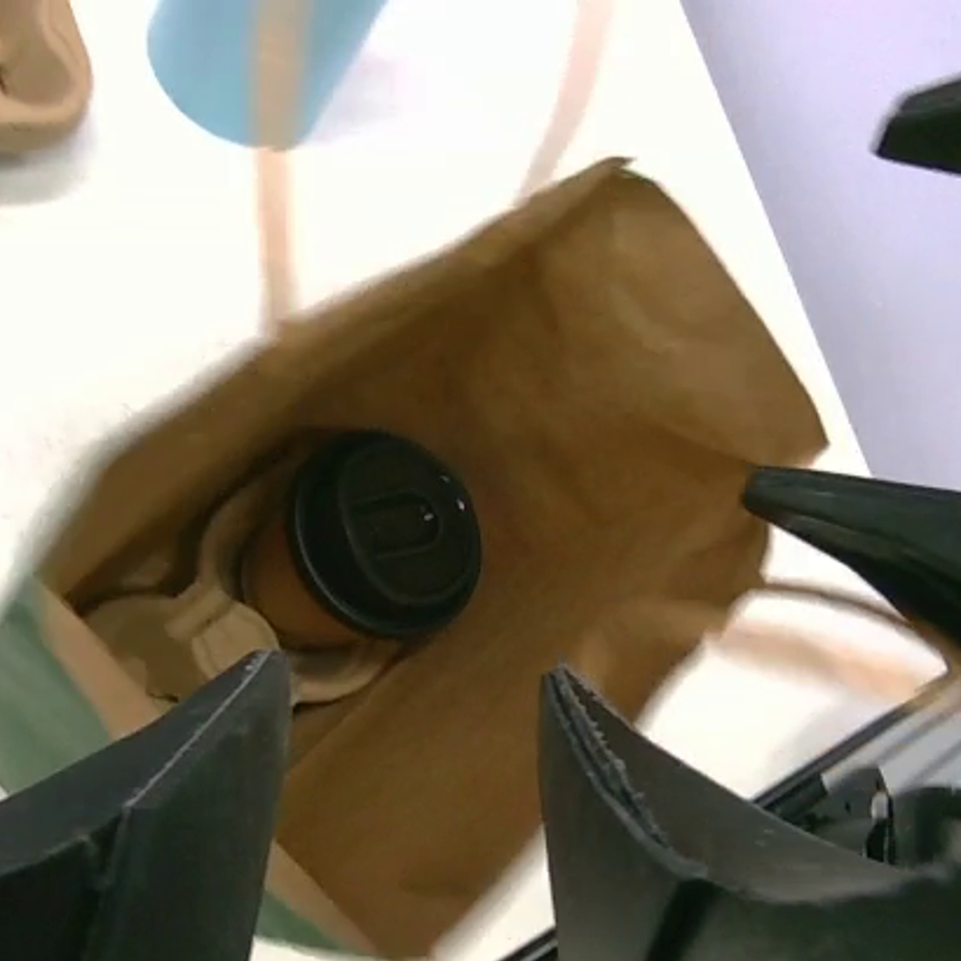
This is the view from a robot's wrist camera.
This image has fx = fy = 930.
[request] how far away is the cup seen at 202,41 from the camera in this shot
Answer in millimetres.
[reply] About 470 millimetres from the camera.
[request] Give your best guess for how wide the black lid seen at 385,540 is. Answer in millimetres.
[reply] 84 millimetres wide.
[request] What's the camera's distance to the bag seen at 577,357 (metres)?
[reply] Around 0.317 metres.
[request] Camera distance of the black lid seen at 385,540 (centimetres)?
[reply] Somewhere near 35.5 centimetres.
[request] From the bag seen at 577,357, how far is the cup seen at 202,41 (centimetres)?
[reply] Roughly 30.3 centimetres.
